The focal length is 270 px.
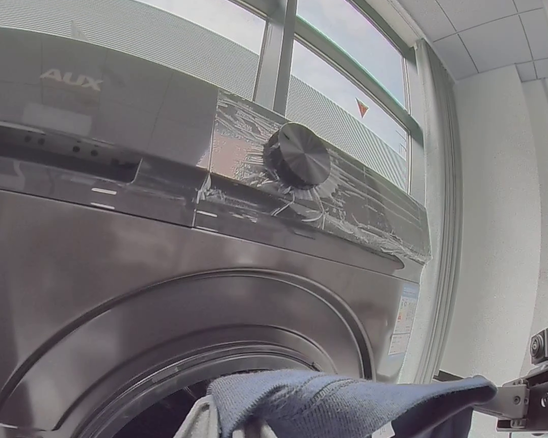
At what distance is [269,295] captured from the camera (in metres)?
0.222

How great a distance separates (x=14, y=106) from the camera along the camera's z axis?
107mm

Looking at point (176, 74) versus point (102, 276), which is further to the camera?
point (176, 74)

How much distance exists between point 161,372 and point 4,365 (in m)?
0.113

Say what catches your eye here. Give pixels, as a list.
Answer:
- knit cloth (342, 410)

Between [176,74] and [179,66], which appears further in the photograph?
[179,66]

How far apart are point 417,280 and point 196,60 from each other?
3.832 feet

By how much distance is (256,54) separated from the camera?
1251mm

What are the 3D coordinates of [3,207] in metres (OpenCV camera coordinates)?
(-0.156, -0.014, 0.106)

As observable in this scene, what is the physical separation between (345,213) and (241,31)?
1341 mm

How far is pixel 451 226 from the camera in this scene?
1939 mm

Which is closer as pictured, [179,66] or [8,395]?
[8,395]

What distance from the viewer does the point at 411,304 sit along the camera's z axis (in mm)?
375

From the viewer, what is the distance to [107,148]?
14.2 cm

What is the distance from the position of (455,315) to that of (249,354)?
250.4 cm

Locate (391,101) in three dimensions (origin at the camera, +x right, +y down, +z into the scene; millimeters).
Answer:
(890, -882, 1887)

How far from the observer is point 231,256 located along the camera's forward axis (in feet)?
0.645

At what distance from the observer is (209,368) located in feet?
0.592
